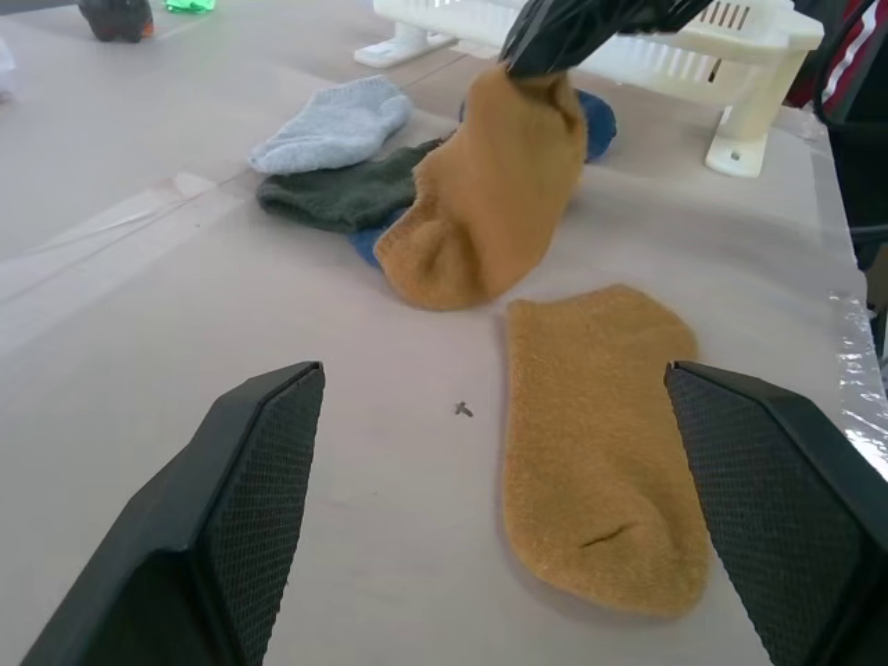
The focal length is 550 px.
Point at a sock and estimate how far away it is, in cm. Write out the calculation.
Pixel: (494, 188)
Opposite edges: (430, 308), (550, 75)
Size in the image = √((550 - 430)² + (308 - 75)²) = 262 px
Physical size ≈ 11.4 cm
Depth = focal length × physical size / size in the image = 550 × 11.4 / 262 = 23.9 cm
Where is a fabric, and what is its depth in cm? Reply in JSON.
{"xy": [605, 523], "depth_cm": 18.0}
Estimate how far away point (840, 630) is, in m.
0.061
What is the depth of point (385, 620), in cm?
15.9
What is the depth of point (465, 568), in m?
0.174
